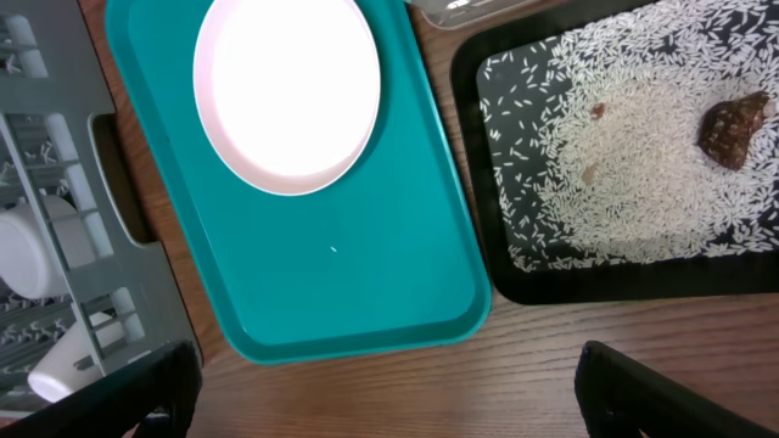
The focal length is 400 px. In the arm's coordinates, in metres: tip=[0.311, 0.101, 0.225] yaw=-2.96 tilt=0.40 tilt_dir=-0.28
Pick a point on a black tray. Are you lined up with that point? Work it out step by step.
Black tray: pixel (734, 274)
Going straight down, the gripper lands at: (494, 193)
Offset right in the image ≈ 0.155 m
Offset up in the image ≈ -0.040 m
Image right, in the arm's axes = (cos(yaw), sin(yaw)) = (cos(-2.96), sin(-2.96)) = (-0.984, -0.181)
Image up, in the arm's axes = (-sin(yaw), cos(yaw)) = (0.181, -0.984)
Move = offset right × image right + offset up × image up = 0.155 × (-0.984, -0.181) + (-0.040) × (0.181, -0.984) = (-0.160, 0.011) m
Target = tip + move = (0.311, 0.101) + (-0.160, 0.011) = (0.151, 0.112) m
Length of the move = √((-0.160)² + 0.011²) = 0.160 m
Lined up (within 0.02 m)? 0.160 ≥ 0.02, so no
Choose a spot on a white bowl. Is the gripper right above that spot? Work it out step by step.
White bowl: pixel (287, 78)
Going straight down, the gripper lands at: (494, 193)
Offset right in the image ≈ -0.182 m
Offset up in the image ≈ 0.087 m
Image right, in the arm's axes = (cos(yaw), sin(yaw)) = (cos(-2.96), sin(-2.96)) = (-0.984, -0.181)
Image up, in the arm's axes = (-sin(yaw), cos(yaw)) = (0.181, -0.984)
Move = offset right × image right + offset up × image up = -0.182 × (-0.984, -0.181) + 0.087 × (0.181, -0.984) = (0.195, -0.053) m
Target = tip + move = (0.311, 0.101) + (0.195, -0.053) = (0.506, 0.048) m
Length of the move = √(0.195² + (-0.053)²) = 0.202 m
Lined up (within 0.02 m)? 0.202 ≥ 0.02, so no
